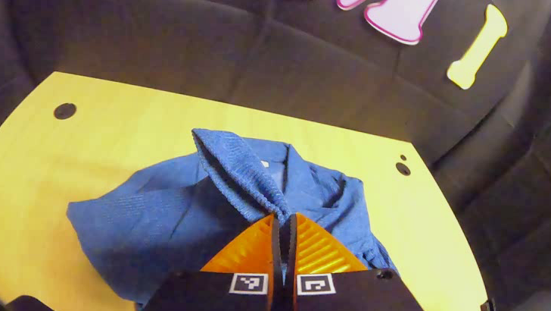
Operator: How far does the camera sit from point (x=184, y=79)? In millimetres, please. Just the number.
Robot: 479
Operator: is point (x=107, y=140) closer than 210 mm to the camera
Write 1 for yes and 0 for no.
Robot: 0
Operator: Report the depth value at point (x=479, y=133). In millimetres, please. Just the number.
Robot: 699
